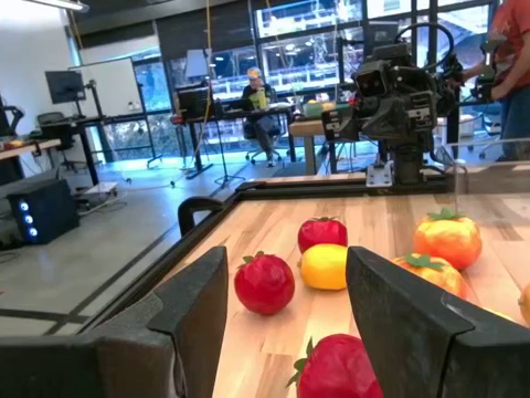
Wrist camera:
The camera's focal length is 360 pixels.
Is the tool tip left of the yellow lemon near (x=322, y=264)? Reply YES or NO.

YES

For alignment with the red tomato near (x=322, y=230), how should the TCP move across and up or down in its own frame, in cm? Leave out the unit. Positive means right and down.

[8.4, 15.0]

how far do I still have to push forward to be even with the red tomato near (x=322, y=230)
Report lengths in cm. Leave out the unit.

35.8

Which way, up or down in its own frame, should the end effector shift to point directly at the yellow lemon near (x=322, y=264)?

down

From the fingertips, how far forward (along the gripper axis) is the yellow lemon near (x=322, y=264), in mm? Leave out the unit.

278

